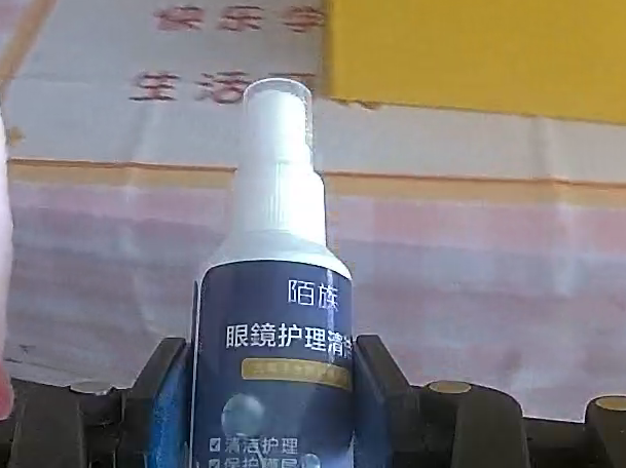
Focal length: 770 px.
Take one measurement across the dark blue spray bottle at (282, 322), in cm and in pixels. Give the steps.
True size ≈ 2.7 cm
Endpoints: (192, 322), (353, 322)
Size in pixels = 353 - 192 = 161 px
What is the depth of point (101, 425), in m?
0.095
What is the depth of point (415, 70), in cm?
37.4
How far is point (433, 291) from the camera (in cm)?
35.2
